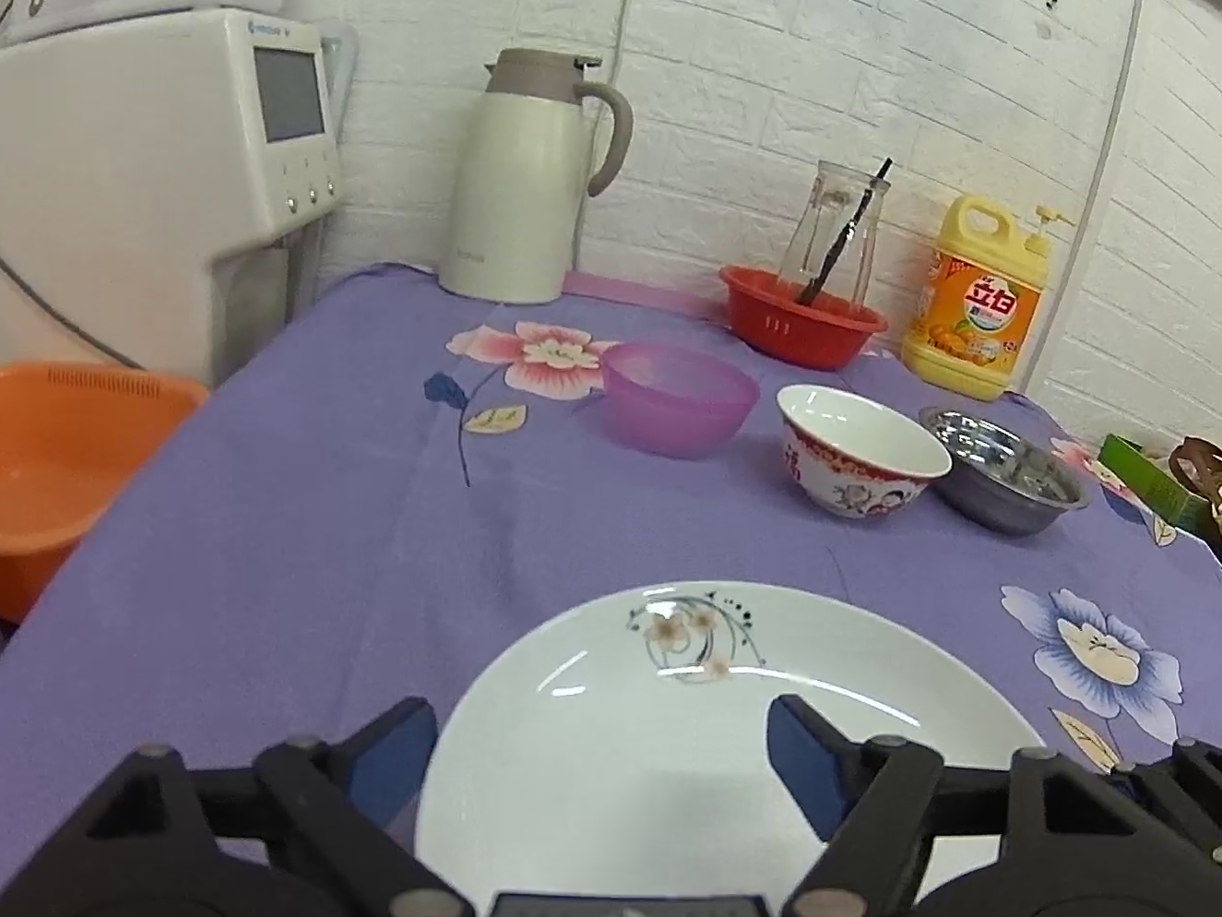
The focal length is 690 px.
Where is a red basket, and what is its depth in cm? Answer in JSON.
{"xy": [828, 333], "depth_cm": 62.1}
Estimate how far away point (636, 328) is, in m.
0.633
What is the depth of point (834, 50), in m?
0.612
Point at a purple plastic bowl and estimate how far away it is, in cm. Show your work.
Pixel: (680, 403)
Edge pixels: (604, 387), (747, 416)
Size in the image = √((747 − 604)² + (416 − 387)²) = 146 px
Real size ≈ 8.5 cm
Depth = focal length × real size / size in the image = 690 × 8.5 / 146 = 40.2 cm
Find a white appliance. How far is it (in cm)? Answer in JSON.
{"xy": [136, 166], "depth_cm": 40.7}
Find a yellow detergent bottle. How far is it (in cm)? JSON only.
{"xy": [987, 279], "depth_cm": 66.8}
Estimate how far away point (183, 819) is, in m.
0.068
